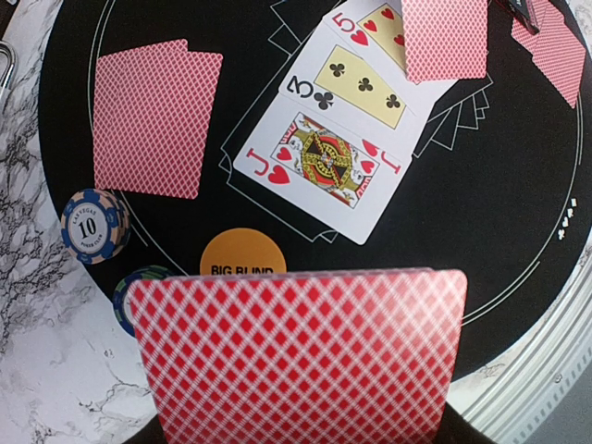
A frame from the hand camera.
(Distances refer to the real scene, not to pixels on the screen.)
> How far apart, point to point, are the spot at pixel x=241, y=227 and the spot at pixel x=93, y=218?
0.084 metres
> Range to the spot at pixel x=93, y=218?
0.143 metres
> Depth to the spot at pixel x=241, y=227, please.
0.172 metres
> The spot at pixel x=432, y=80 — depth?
0.176 metres
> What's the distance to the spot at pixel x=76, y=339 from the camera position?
0.169 metres
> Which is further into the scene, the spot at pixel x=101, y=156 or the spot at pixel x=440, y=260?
The spot at pixel x=440, y=260
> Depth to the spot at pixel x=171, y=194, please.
0.166 metres
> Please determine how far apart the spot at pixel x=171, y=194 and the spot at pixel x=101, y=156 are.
0.054 metres
